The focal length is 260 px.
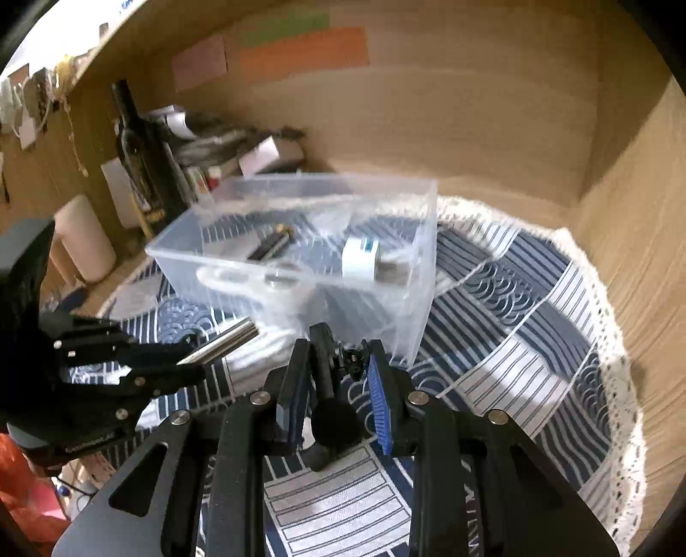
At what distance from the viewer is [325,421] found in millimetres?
98

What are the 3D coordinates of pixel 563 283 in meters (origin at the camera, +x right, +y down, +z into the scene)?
(0.242, 0.000, 0.204)

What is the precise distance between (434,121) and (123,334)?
40.0 cm

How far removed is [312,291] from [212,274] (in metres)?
0.090

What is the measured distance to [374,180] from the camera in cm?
25.8

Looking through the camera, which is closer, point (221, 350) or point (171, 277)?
point (221, 350)

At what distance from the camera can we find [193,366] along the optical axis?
5.87 inches

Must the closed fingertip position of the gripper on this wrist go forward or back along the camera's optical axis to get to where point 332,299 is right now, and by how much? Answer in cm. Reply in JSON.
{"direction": "forward", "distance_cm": 3.7}

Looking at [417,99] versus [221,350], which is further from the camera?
[417,99]

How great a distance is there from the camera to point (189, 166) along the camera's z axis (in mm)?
329

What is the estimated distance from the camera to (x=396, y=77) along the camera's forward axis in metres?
0.255

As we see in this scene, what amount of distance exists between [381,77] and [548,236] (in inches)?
11.72

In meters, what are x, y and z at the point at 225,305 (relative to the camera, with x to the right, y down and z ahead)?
(-0.102, 0.020, 0.229)

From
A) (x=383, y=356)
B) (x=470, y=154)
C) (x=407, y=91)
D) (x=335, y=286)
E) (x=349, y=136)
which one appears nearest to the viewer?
(x=383, y=356)

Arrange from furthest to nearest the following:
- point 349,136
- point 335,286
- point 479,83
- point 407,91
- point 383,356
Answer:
point 349,136 > point 407,91 > point 479,83 > point 335,286 > point 383,356

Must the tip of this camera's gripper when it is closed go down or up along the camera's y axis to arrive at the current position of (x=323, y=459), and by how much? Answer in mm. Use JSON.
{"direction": "down", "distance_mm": 73}

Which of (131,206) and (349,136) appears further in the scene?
(131,206)

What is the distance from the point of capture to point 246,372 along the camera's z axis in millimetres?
193

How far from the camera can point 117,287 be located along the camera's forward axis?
1.001 ft

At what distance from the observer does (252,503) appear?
0.136 ft

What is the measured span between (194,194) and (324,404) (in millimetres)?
405

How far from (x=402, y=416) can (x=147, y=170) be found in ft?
1.361

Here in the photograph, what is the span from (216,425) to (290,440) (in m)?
0.024

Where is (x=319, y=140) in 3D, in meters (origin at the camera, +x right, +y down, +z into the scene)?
(-0.026, -0.217, 0.360)

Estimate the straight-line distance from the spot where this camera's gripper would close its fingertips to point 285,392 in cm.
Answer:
5.0

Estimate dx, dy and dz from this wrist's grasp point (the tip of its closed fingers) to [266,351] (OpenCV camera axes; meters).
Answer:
(-0.058, 0.019, 0.076)

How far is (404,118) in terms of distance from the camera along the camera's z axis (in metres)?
0.293
